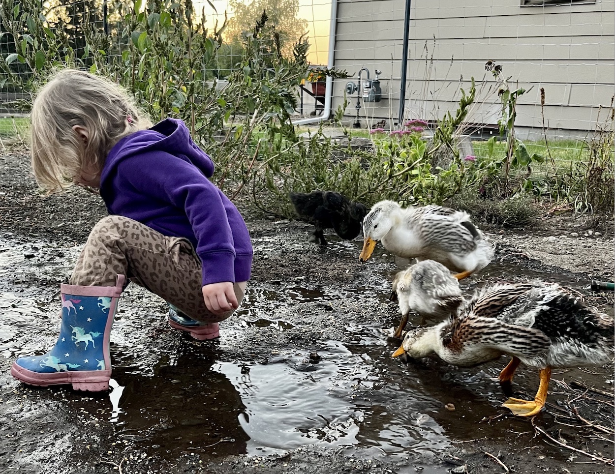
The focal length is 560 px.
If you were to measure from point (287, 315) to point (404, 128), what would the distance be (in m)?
4.89

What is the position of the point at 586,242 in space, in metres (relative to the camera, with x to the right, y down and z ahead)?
(2.58, 0.05, 5.23)

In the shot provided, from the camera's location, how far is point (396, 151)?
219 inches

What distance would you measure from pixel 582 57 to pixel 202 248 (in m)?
10.3

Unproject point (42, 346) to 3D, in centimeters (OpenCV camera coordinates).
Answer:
(-133, 55, 284)

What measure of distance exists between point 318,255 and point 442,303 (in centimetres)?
179

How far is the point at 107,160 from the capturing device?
8.62ft

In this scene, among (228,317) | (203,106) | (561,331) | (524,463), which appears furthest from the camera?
(203,106)

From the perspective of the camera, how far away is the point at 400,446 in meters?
2.15

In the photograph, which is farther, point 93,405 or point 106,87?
point 106,87

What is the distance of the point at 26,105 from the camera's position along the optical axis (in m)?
4.87

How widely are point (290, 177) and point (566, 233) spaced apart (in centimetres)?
284

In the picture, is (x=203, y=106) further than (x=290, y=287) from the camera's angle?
Yes

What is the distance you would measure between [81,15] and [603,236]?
5.62m

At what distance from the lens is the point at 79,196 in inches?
253

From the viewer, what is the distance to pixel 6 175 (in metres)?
7.71

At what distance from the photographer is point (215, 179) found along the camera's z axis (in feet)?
17.9

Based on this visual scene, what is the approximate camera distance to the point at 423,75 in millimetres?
11859

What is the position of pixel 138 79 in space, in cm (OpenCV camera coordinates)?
(-141, -131, 471)

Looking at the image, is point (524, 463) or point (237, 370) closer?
point (524, 463)

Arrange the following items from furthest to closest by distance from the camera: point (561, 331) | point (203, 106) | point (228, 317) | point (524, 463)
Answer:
point (203, 106)
point (228, 317)
point (561, 331)
point (524, 463)

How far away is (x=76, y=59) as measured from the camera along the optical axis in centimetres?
516

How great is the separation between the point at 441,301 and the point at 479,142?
7.41 meters
